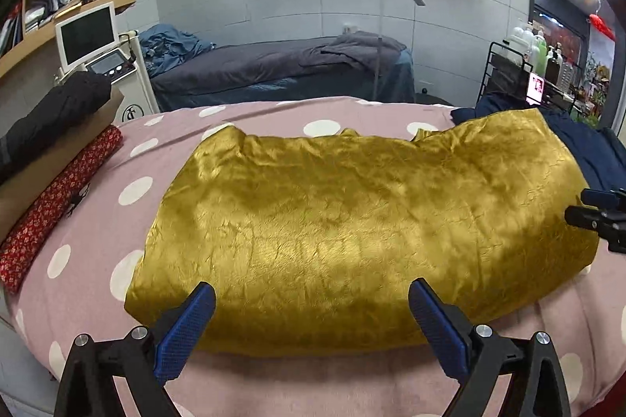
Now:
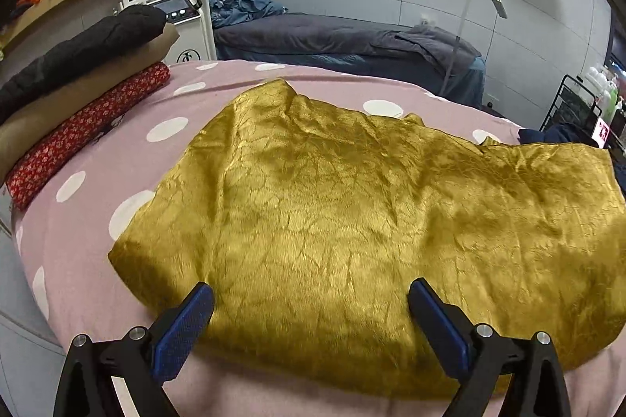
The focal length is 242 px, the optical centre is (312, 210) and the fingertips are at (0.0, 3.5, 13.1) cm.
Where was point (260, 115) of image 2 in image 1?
[219, 159]
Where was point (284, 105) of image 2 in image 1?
[238, 146]
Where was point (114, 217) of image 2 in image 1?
[113, 280]
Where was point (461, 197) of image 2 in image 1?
[406, 179]
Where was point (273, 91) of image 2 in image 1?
[226, 137]
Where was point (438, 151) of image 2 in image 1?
[378, 151]
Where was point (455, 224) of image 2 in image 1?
[406, 200]
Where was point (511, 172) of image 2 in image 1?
[447, 154]
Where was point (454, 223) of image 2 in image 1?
[405, 200]
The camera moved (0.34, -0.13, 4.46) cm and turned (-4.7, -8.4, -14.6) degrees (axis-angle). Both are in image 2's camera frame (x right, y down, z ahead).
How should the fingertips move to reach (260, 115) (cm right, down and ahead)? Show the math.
In image 1: (219, 159)
Lens distortion: too large to triangulate
Depth by eye ≈ 19.2 cm
Right of the camera ≈ -4.5 cm
Down from the camera ≈ -8.1 cm
Offset = (right, down, depth) - fingertips = (-4.5, -8.1, 19.2) - (0.0, 3.5, 13.1) = (-4.5, -11.6, 6.1) cm
If I closed now, would that point be between the fingertips? no
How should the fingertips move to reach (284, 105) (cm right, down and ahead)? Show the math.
In image 1: (238, 146)
Lens distortion: too large to triangulate
Depth by eye ≈ 20.2 cm
Right of the camera ≈ -2.5 cm
Down from the camera ≈ -9.4 cm
Offset = (right, down, depth) - fingertips = (-2.5, -9.4, 20.2) - (0.0, 3.5, 13.1) = (-2.5, -12.9, 7.1) cm
If I closed now, would that point be between the fingertips? no
